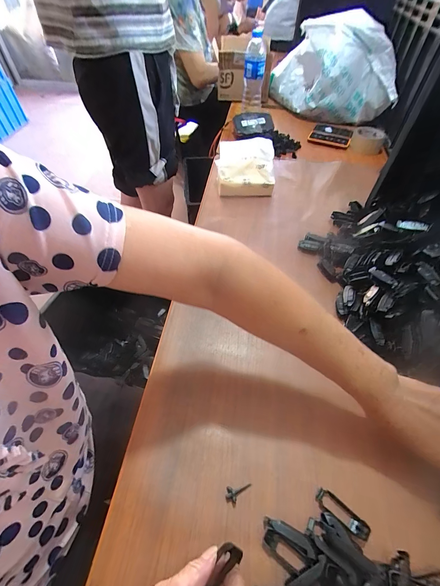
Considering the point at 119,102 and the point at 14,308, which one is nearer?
the point at 14,308

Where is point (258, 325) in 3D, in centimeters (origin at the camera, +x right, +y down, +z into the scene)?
(3.9, 3.2, 26.9)

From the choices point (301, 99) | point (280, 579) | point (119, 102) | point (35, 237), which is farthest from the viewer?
point (301, 99)

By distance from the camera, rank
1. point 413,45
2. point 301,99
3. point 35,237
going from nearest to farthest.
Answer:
point 35,237, point 413,45, point 301,99

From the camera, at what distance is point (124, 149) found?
0.77 meters

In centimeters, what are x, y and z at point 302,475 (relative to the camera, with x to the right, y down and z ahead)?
(9.7, 21.5, 31.6)

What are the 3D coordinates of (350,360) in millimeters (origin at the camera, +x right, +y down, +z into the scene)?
(132, 68, 271)

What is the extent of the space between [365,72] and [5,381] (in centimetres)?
133.0

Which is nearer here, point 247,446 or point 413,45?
point 247,446

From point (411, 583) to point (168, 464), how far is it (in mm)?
264

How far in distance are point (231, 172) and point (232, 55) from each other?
613mm

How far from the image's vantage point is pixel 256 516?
0.958ft

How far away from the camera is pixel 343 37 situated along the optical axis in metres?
0.93

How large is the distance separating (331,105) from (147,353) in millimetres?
1129

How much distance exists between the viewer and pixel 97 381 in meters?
0.51

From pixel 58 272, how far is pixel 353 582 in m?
0.39

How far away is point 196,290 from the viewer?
9.97 inches

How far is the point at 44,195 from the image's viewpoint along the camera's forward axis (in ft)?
0.60

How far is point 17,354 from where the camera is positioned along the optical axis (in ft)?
0.75

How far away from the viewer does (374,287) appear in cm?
44.5

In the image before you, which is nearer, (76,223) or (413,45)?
(76,223)

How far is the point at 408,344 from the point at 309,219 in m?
0.36

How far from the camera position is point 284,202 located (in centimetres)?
69.4
